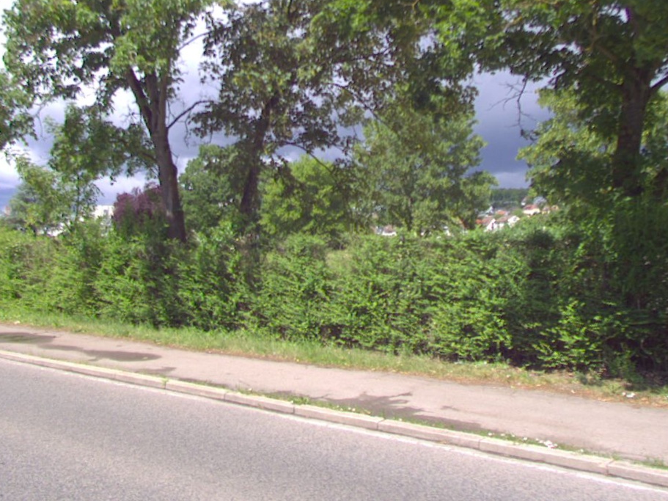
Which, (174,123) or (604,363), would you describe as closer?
(604,363)

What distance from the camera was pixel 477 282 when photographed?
10.2 meters

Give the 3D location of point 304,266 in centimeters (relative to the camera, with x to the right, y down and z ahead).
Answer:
(-50, 26, 1214)

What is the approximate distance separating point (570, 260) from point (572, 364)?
130cm

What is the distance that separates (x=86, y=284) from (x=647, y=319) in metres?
11.4

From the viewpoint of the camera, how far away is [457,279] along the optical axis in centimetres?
1045

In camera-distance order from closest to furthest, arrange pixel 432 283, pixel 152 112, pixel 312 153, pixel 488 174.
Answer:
pixel 432 283
pixel 152 112
pixel 312 153
pixel 488 174

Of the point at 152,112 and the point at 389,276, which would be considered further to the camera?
the point at 152,112

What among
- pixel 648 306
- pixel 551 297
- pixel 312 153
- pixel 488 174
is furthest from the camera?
pixel 488 174

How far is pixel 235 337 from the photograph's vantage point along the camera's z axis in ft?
42.2

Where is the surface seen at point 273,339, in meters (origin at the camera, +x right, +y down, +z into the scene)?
(-1.04, 1.47, 12.48)

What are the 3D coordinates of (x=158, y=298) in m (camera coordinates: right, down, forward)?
(-3.61, 0.97, 14.76)

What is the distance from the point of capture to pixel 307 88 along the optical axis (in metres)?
15.6

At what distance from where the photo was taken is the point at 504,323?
32.6 ft

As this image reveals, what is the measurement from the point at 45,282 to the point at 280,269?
7.45 meters

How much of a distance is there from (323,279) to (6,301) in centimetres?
997

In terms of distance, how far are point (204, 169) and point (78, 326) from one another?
172 inches

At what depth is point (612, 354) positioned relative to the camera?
927 centimetres

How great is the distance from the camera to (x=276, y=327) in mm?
12666

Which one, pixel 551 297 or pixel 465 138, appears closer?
pixel 551 297

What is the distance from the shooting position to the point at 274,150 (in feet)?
53.8

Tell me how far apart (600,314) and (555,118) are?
31479 millimetres

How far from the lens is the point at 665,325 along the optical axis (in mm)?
8846
